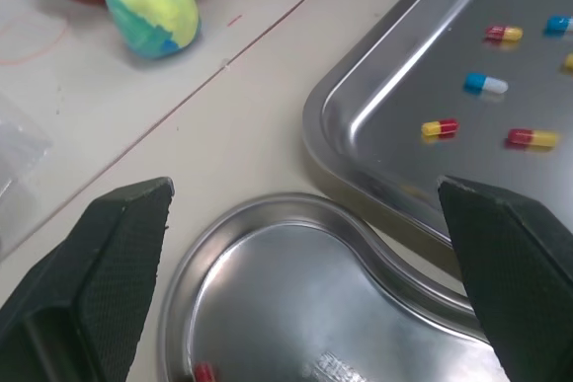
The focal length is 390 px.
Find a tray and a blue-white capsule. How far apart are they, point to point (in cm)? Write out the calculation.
Tray: at (288, 296), depth ≈ 18.3 cm
Blue-white capsule: at (480, 82), depth ≈ 22.7 cm
Difference in the image plane ≈ 15.9 cm
Depth difference = 22.7 - 18.3 = 4.4 cm
Distance = √(difference in the image plane² + depth difference²) = √(15.9² + 4.4²) = 16.5 cm
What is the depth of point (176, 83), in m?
0.288
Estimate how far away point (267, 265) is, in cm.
19.3
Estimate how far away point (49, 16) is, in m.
0.387
